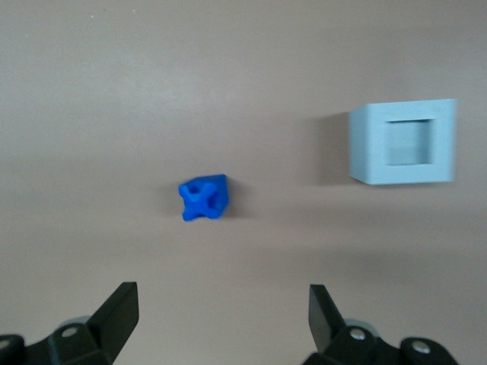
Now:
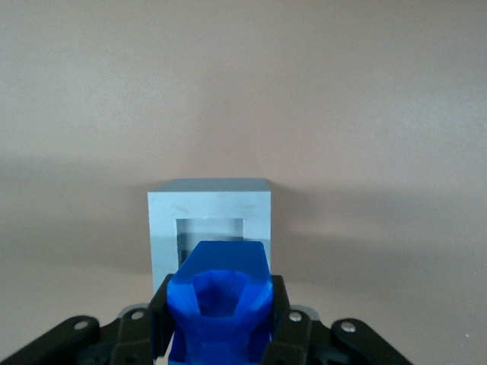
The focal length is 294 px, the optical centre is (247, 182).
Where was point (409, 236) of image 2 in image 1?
out of view
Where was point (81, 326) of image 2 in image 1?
on the gripper
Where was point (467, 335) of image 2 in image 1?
out of view
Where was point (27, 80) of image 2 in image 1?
[247, 45]
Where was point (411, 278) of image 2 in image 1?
out of view
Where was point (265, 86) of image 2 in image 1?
[425, 37]
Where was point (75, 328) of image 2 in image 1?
on the gripper
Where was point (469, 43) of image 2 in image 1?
out of view
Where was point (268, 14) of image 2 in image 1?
out of view
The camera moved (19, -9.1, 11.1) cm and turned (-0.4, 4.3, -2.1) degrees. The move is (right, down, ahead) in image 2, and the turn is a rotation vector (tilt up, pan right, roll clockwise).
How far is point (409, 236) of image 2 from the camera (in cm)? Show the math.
Match in image 1: out of view, so can't triangulate
Estimated depth ≈ 29.7 cm
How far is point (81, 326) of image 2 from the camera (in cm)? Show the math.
Match in image 1: it moves with the camera, so can't triangulate
Estimated depth ≈ 9.9 cm
